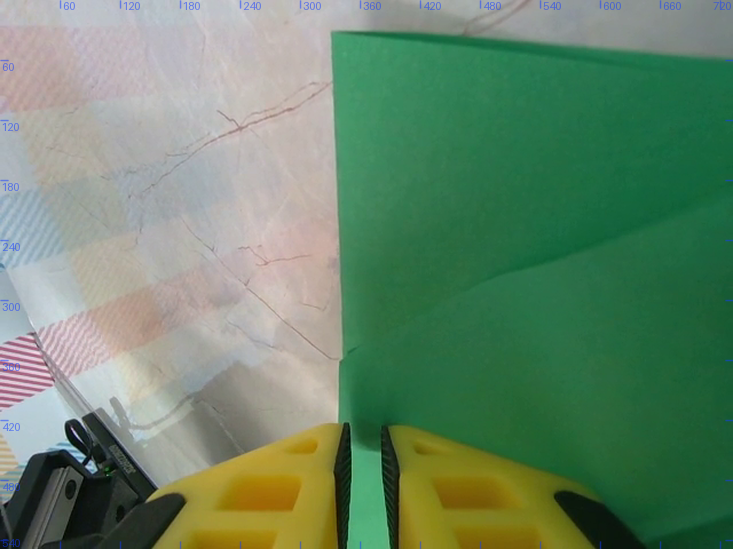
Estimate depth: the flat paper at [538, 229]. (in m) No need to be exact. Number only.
0.05

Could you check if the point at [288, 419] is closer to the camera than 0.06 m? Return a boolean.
false

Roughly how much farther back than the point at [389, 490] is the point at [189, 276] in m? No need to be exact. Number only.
0.05

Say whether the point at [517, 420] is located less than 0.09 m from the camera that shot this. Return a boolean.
true

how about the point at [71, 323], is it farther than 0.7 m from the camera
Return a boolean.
false

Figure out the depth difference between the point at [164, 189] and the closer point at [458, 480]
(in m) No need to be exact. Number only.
0.06

